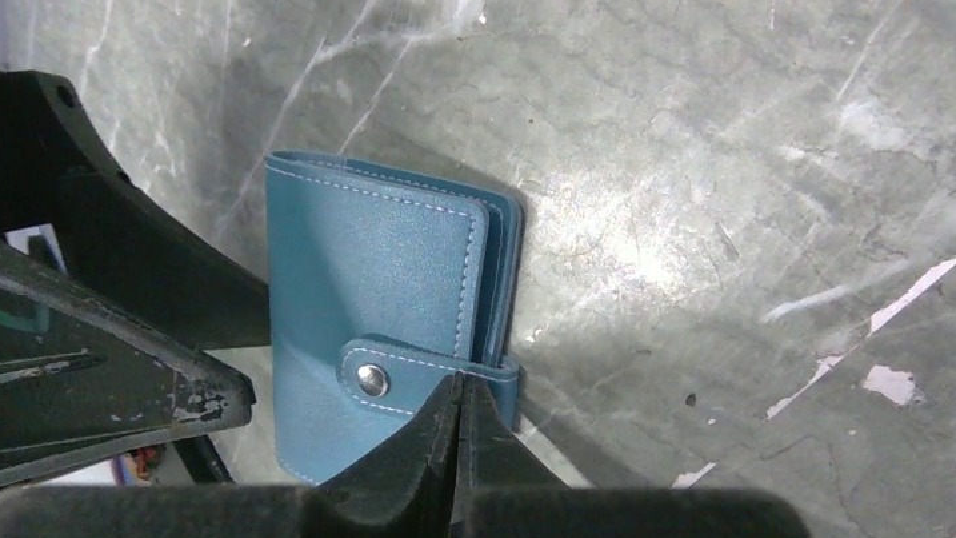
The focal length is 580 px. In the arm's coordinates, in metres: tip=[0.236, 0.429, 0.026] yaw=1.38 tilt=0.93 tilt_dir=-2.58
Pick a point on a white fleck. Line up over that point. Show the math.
White fleck: pixel (890, 382)
Spot straight below the gripper: (496, 377)
Gap right in the picture: about 0.088 m
Gap up in the picture: about 0.020 m
Picture right, in the arm's axes = (cos(yaw), sin(yaw)) = (cos(1.38), sin(1.38)) = (0.190, 0.982)
Picture up, in the arm's axes = (-sin(yaw), cos(yaw)) = (-0.982, 0.190)
Move = gap right * picture right + gap up * picture up = 0.088 * (0.190, 0.982) + 0.020 * (-0.982, 0.190) = (-0.003, 0.090) m
Goal = tip + move = (0.236, 0.429) + (-0.003, 0.090) = (0.233, 0.519) m
Length of the move = sqrt((-0.003)^2 + 0.090^2) = 0.090 m
Lined up before moving (within 0.02 m)? 0.090 >= 0.02, so no
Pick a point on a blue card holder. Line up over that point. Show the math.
Blue card holder: pixel (391, 239)
Spot straight below the gripper: (496, 377)
Gap right in the picture: about -0.019 m
Gap up in the picture: about 0.038 m
Picture right, in the arm's axes = (cos(yaw), sin(yaw)) = (cos(1.38), sin(1.38)) = (0.190, 0.982)
Picture up, in the arm's axes = (-sin(yaw), cos(yaw)) = (-0.982, 0.190)
Move = gap right * picture right + gap up * picture up = -0.019 * (0.190, 0.982) + 0.038 * (-0.982, 0.190) = (-0.041, -0.011) m
Goal = tip + move = (0.236, 0.429) + (-0.041, -0.011) = (0.195, 0.418) m
Length of the move = sqrt((-0.041)^2 + (-0.011)^2) = 0.042 m
Lined up before moving (within 0.02 m)? 0.042 >= 0.02, so no
